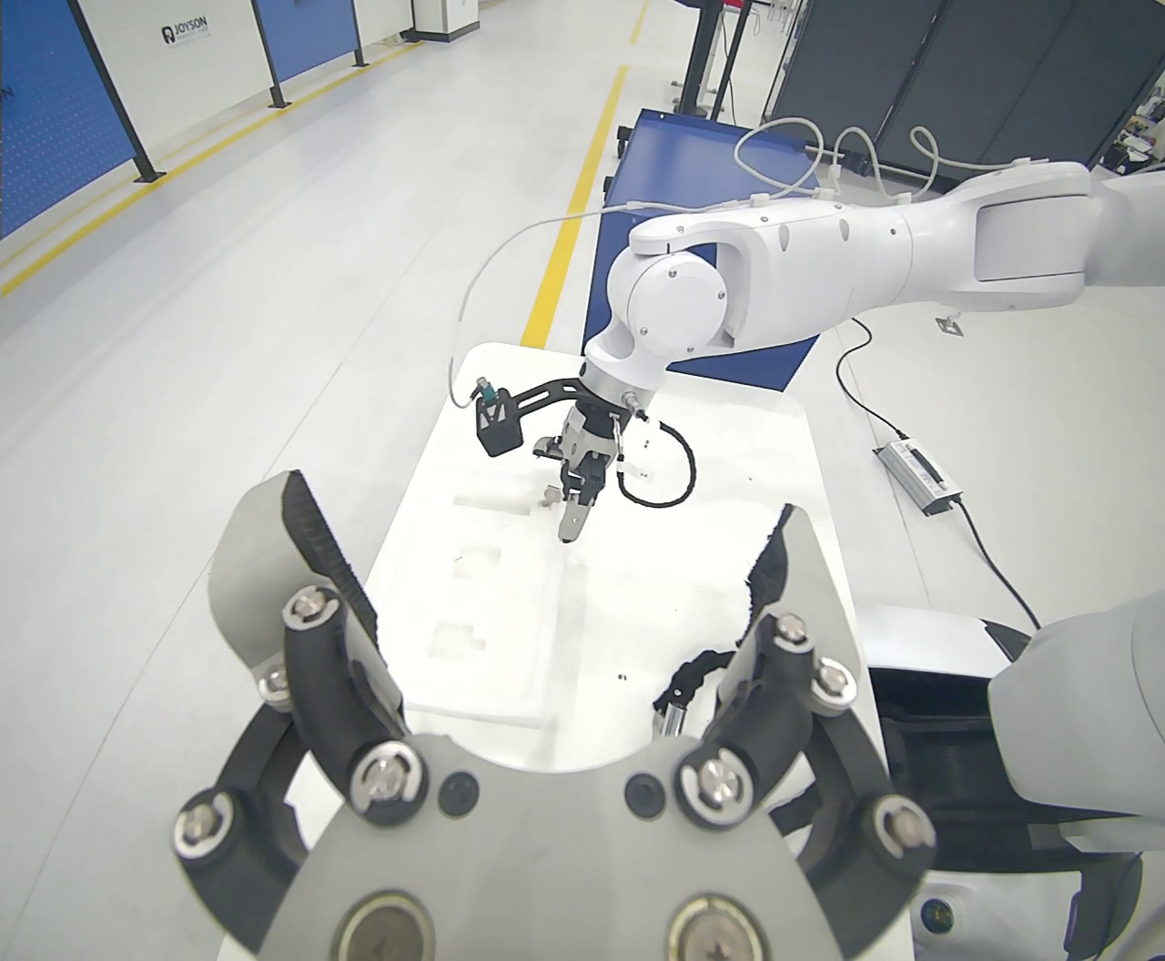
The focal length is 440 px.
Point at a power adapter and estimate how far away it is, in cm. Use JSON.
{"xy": [918, 473], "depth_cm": 143.5}
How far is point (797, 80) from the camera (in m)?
2.984
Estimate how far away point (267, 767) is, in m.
0.073
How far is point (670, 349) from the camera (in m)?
0.347
